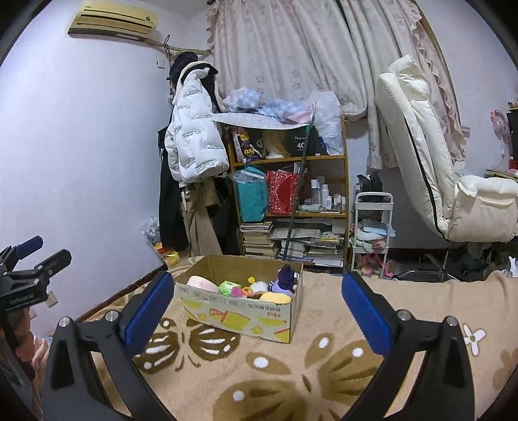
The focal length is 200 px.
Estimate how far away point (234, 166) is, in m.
1.21
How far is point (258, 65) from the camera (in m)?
1.18
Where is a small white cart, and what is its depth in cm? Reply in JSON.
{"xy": [372, 233], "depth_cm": 90.1}
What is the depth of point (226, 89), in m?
1.25
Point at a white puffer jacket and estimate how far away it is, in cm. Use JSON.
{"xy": [194, 145], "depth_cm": 92.5}
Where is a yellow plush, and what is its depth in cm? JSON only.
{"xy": [275, 297], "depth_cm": 33.5}
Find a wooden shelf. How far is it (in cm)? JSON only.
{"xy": [320, 215], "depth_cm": 109.8}
